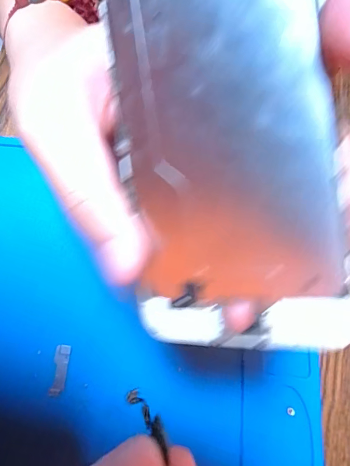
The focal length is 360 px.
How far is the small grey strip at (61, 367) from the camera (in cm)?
19.8
